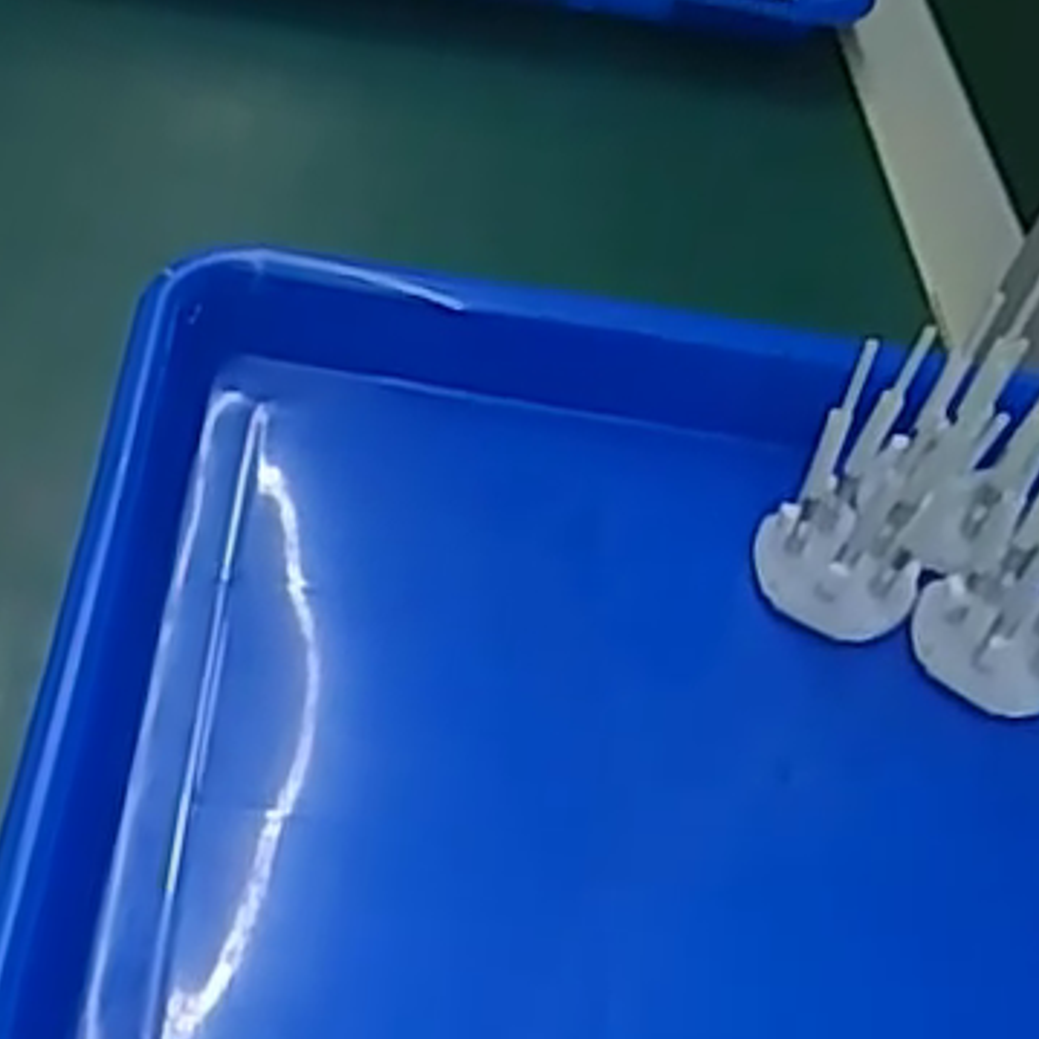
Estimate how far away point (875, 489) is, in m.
0.383
